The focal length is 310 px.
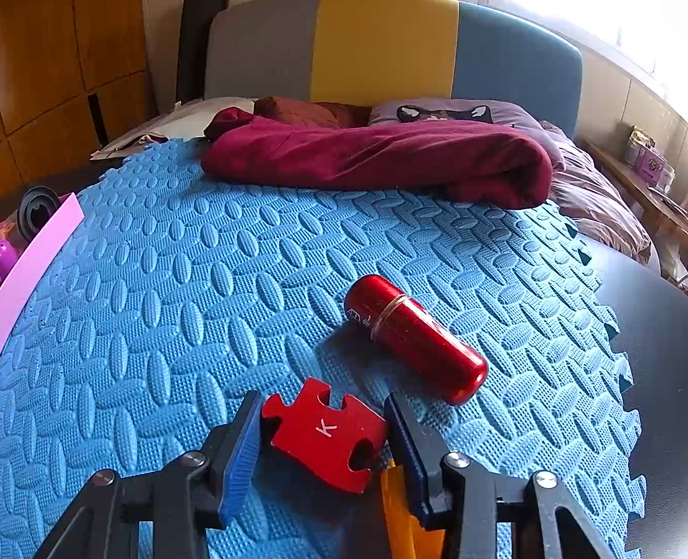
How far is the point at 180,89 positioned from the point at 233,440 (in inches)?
48.03

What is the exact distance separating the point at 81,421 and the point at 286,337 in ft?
0.379

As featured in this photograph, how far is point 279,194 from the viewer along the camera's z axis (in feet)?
0.808

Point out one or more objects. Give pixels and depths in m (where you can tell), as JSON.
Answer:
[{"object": "dark red blanket", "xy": [382, 160], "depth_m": 0.239}, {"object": "blue foam mat", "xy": [179, 318], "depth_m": 0.150}, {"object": "tray", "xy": [1, 318]}, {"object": "red metal cylinder", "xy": [413, 338], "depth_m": 0.124}]

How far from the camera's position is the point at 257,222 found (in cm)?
21.4

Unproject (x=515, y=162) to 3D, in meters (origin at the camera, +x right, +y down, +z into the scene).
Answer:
(0.135, -0.096, 0.209)

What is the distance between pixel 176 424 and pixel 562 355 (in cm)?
20.7

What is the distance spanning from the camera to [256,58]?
2.404 feet

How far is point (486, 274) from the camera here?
0.633ft

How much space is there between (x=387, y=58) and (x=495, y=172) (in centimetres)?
66.6

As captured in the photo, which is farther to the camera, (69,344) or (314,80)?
(314,80)

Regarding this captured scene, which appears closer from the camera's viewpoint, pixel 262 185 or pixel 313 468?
pixel 313 468

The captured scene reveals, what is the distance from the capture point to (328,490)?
96mm

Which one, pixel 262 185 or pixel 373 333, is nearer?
pixel 373 333

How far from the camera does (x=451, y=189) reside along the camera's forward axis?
0.805 ft

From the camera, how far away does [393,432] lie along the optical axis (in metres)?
0.098

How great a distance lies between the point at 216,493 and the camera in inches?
2.31

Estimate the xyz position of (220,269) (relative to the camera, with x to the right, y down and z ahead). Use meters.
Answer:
(-0.074, -0.007, 0.178)
